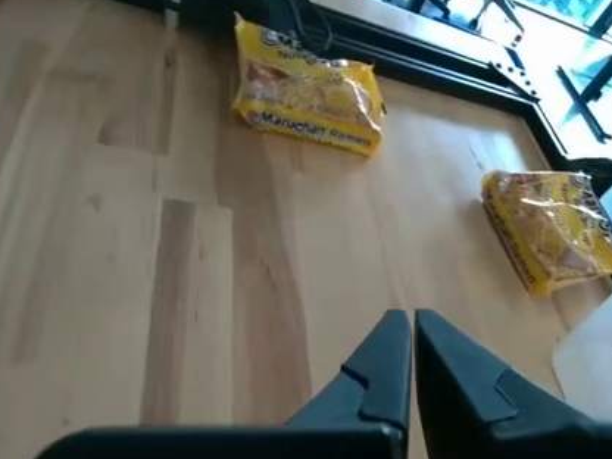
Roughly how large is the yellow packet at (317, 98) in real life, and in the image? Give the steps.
Physical span ≈ 12.2 cm
Opposite edges: (240, 69), (379, 122)
Span in pixels = √((379 - 240)² + (122 - 69)²) = 149 px
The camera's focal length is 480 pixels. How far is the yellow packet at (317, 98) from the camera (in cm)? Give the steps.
Depth = focal length × physical span / span in pixels = 480 × 12.2 / 149 = 39.3 cm
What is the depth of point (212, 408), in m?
0.24
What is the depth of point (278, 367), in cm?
27.1
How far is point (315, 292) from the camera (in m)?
0.31
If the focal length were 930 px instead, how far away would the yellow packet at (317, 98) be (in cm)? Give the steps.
Depth = focal length × physical span / span in pixels = 930 × 12.2 / 149 = 76.1 cm
